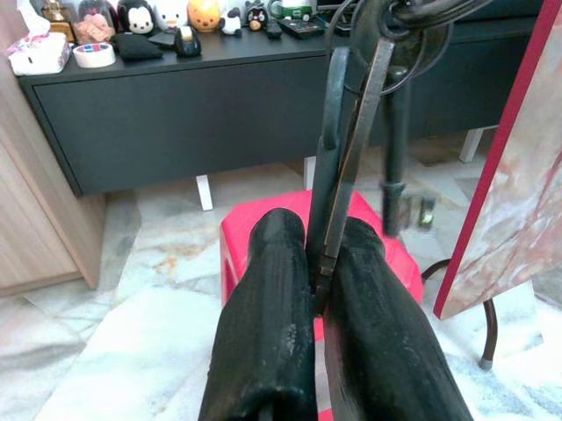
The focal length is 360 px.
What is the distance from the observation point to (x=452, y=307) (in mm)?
667

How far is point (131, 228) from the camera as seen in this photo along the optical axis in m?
1.202

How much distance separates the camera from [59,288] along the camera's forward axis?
3.311ft

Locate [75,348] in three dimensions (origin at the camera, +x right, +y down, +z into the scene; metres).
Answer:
(-0.515, 0.343, 0.875)

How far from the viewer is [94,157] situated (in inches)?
36.70

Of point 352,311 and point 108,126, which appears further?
point 108,126

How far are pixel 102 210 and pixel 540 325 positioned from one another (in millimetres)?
1336

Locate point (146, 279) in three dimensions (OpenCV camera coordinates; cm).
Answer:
(-40.0, 20.3, 103.4)

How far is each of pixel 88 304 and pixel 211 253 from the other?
14.18 inches

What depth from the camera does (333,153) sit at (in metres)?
0.073

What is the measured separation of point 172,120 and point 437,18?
942 millimetres

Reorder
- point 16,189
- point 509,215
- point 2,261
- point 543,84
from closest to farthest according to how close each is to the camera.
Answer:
point 543,84
point 509,215
point 16,189
point 2,261

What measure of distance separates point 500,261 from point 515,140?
0.882 feet

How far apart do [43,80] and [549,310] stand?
4.508ft

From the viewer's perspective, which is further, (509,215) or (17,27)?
(17,27)

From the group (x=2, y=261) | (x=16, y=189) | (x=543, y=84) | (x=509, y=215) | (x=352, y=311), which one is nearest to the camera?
(x=352, y=311)

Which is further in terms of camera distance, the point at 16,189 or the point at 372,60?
the point at 16,189

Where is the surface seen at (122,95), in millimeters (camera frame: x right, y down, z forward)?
(-393, -277, 864)

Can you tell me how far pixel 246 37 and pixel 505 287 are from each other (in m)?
0.920

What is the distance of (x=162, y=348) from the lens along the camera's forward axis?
87.5 cm

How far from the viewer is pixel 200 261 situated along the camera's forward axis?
1087 millimetres

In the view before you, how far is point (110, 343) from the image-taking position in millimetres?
885

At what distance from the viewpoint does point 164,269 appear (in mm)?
1063
